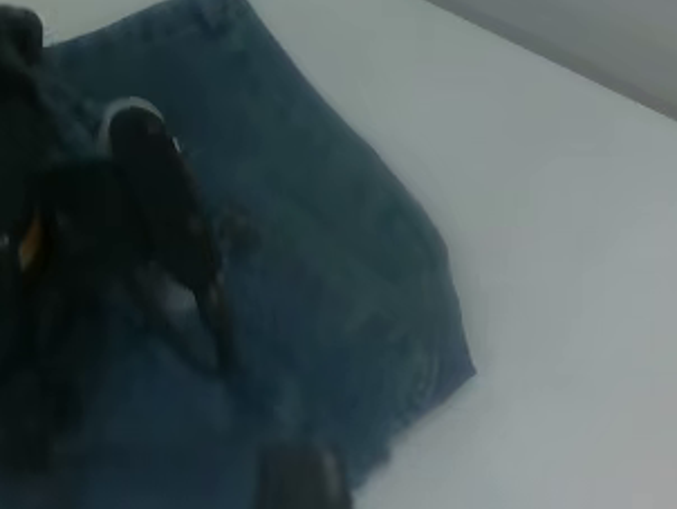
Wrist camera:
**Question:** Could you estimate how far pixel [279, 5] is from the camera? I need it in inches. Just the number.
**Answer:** 28.2

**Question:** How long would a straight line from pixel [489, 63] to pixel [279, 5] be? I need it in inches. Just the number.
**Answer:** 4.5

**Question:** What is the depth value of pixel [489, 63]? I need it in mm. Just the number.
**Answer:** 711

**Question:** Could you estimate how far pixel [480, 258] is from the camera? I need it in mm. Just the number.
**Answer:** 670

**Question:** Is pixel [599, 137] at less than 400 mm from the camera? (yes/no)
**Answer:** no

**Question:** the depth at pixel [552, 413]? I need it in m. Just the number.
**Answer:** 0.644

